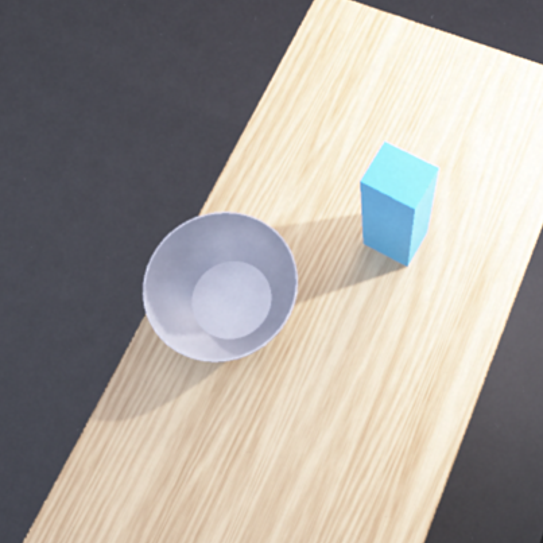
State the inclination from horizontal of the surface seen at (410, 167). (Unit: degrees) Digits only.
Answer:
0
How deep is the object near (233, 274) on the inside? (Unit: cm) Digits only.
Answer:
8
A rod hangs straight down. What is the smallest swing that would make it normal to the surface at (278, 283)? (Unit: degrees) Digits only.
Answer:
52
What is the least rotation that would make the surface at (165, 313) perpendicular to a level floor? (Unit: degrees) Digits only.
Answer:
29
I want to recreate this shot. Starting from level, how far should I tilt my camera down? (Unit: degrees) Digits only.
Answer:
71
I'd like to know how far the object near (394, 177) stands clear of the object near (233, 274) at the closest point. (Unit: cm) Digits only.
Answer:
11
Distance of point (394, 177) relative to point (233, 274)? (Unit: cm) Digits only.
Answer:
34
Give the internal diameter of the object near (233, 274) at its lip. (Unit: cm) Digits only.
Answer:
21
